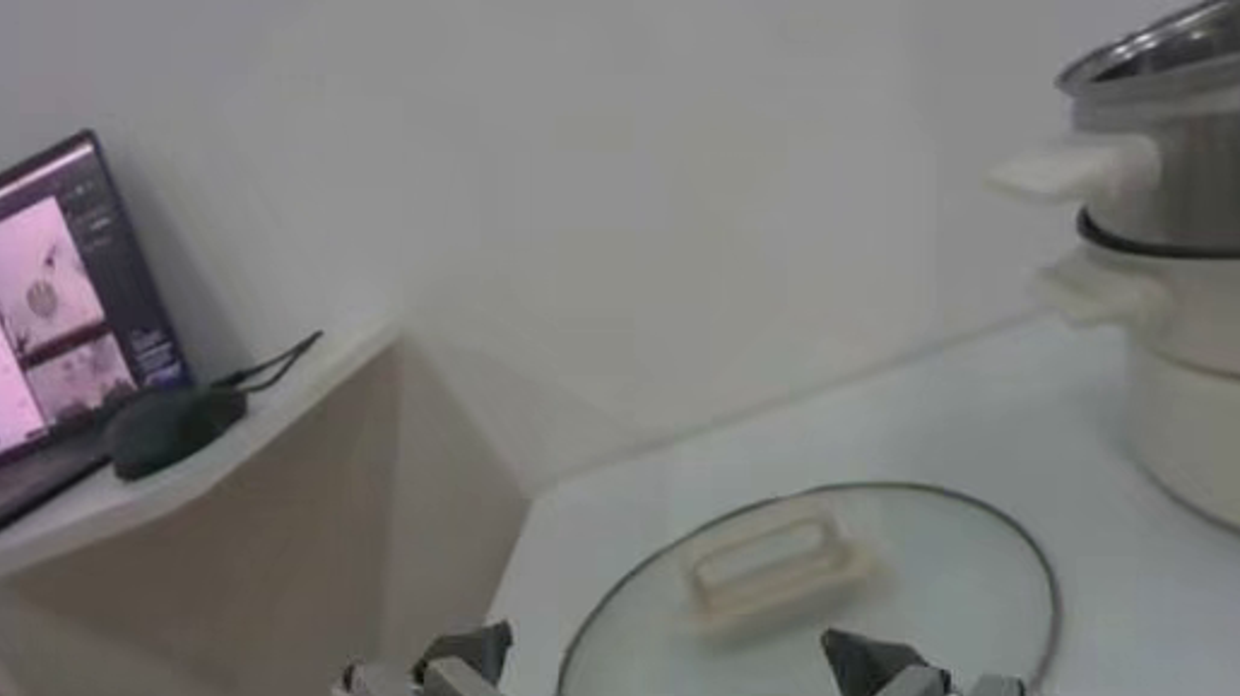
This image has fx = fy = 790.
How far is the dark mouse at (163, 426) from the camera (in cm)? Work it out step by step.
Real span ≈ 8.9 cm
Endpoints: (109, 451), (238, 392)
Span in pixels = sqrt((238 - 109)^2 + (451 - 392)^2) = 142 px
Distance from the camera = focal length * real span / span in pixels = 790 * 8.9 / 142 = 49.5 cm
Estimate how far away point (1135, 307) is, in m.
0.351
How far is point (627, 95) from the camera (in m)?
0.648
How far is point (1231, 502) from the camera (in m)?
0.367
